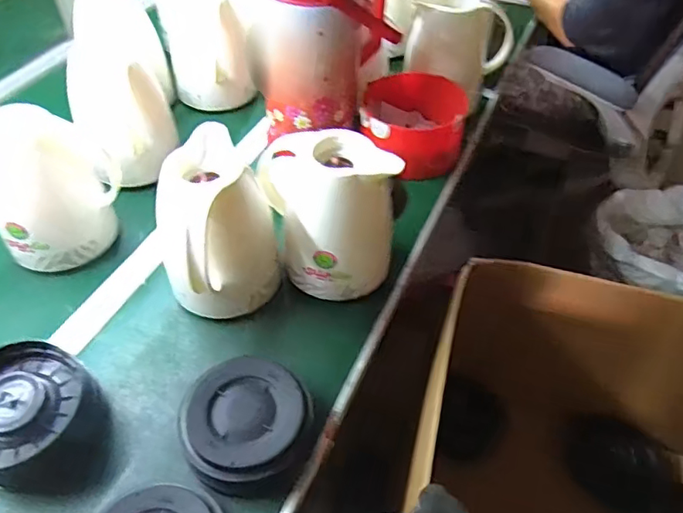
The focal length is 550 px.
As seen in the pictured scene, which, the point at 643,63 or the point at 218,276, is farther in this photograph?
the point at 643,63

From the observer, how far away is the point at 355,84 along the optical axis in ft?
2.896

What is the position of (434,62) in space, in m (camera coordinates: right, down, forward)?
(0.162, -0.337, 0.957)

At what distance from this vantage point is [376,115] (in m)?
0.910

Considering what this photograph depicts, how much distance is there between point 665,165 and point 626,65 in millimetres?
509

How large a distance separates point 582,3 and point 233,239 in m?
1.056

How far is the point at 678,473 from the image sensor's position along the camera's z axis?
95.7 cm

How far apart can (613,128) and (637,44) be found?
0.184 meters

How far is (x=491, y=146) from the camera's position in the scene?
4.628ft

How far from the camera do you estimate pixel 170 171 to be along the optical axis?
2.009 ft

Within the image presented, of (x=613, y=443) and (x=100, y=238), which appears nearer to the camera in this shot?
(x=100, y=238)

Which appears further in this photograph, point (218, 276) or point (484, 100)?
point (484, 100)

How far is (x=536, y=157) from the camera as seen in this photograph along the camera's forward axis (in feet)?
4.774

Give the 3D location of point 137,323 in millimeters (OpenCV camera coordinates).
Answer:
(-251, 82, 677)

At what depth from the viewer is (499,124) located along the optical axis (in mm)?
1414

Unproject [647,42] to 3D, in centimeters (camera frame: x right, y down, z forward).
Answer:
(66.8, -46.9, 120.5)

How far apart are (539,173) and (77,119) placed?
3.716ft

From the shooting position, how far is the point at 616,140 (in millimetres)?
1261

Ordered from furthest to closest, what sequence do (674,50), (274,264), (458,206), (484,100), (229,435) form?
1. (458,206)
2. (674,50)
3. (484,100)
4. (274,264)
5. (229,435)

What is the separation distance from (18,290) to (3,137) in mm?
196

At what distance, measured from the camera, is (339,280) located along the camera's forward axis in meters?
0.690

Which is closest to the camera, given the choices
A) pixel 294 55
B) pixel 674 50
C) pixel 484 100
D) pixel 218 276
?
pixel 218 276

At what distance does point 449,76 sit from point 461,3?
0.421ft
